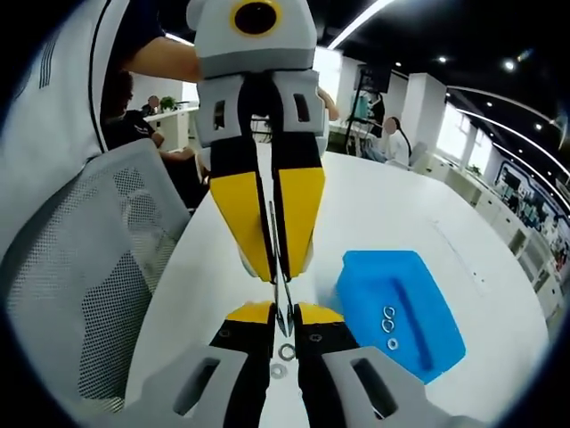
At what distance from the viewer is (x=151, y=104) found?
2327mm

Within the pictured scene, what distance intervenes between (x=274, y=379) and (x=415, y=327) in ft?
0.60

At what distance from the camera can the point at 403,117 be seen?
3.24 meters

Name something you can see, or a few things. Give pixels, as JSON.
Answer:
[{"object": "mesh chair", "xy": [98, 294]}]

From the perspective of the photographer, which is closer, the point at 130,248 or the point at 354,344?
the point at 354,344

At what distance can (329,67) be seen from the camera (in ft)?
10.18

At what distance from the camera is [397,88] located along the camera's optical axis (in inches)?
122.69

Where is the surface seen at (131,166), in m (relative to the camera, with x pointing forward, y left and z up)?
(0.195, 0.225, 0.075)

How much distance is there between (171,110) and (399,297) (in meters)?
4.06

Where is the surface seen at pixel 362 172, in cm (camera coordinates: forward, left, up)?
(63.4, -27.6, 16.5)

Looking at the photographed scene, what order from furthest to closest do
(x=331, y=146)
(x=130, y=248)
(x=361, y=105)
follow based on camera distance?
(x=331, y=146) → (x=361, y=105) → (x=130, y=248)

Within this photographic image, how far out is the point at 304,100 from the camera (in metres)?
0.10

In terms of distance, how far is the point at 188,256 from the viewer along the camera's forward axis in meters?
0.23

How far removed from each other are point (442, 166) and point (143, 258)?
3.56 meters

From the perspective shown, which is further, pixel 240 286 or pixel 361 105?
pixel 361 105

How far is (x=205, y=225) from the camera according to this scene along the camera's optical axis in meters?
0.29

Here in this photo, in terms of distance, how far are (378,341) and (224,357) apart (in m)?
0.19

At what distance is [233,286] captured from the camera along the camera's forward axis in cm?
20.7
